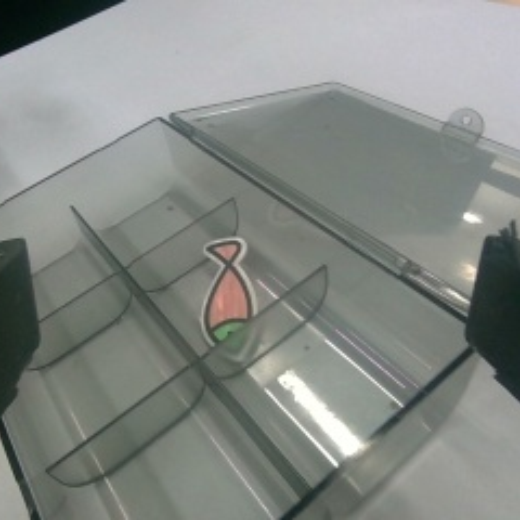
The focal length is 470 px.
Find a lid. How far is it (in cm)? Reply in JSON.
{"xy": [412, 187], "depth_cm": 23.1}
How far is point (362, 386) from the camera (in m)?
0.169
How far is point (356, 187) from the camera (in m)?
0.239
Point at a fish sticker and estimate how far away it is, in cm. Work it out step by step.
Location: (230, 304)
Endpoints: (209, 290), (252, 290)
Size in pixels = 252 − 209 = 43 px
Real size ≈ 1.9 cm
Distance from the camera = focal length × real size ÷ size in pixels = 470 × 1.9 ÷ 43 = 20.8 cm
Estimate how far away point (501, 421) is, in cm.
15.2
